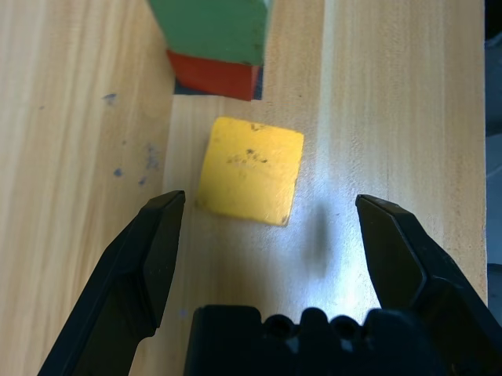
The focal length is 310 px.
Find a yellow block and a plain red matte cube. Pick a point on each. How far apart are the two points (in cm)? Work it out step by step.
Yellow block: pixel (252, 162), depth ≈ 12.8 cm
Plain red matte cube: pixel (232, 80), depth ≈ 15.2 cm
Difference across the image ≈ 4.4 cm
Depth difference = 15.2 - 12.8 = 2.4 cm
Straight-line distance = √(difference across the image² + depth difference²) = √(4.4² + 2.4²) = 5.0 cm
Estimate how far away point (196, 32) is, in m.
0.118
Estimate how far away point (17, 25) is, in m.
0.181
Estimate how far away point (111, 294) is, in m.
0.073
